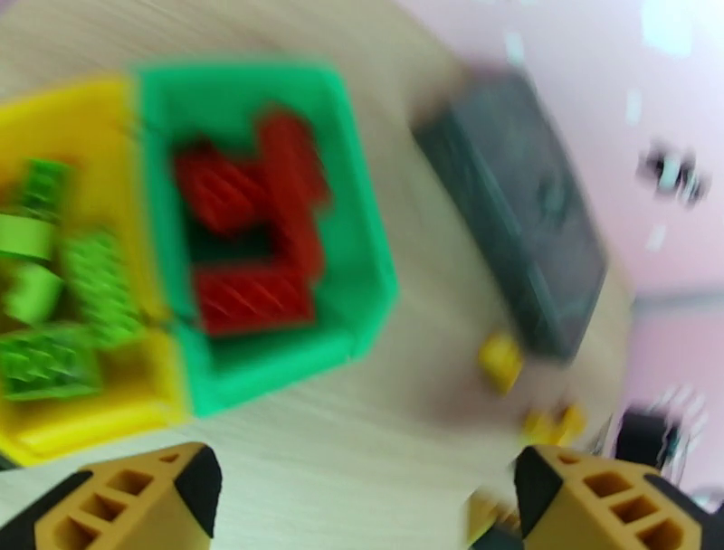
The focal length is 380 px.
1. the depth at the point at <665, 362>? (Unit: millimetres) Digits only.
632
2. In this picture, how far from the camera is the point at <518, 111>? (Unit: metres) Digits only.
0.349
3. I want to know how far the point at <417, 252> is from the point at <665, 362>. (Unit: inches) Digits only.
29.0
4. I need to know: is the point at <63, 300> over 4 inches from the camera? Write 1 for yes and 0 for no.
1
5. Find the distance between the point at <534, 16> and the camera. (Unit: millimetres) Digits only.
307
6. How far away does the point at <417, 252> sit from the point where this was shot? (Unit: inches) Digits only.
12.8
